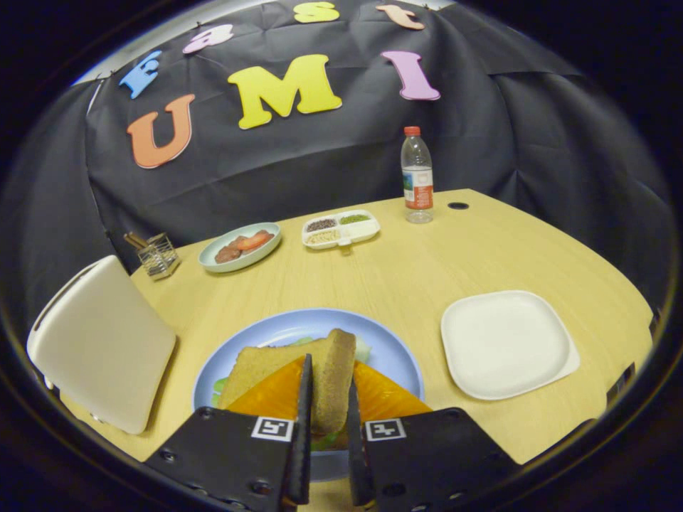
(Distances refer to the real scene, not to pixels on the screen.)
Between the spot at column 400, row 383 and the spot at column 215, row 190, the distance is 82.7 cm.
From where the picture was taken, the spot at column 400, row 383 is about 15.6 cm away.
The spot at column 509, row 332 lies at a distance from the spot at column 286, row 94 of about 91.6 cm.
The actual distance between the spot at column 195, row 375 and the spot at column 241, row 139 is close to 78.4 cm.
The distance between the camera and the spot at column 509, row 332 comes out to 18.1 cm.
The distance between the camera and the spot at column 215, row 190 comes out to 69.3 cm.
Measured from the camera, the spot at column 286, row 94 is 58.2 cm away.
Looking through the camera, the spot at column 206, row 208 is about 71.2 cm away.
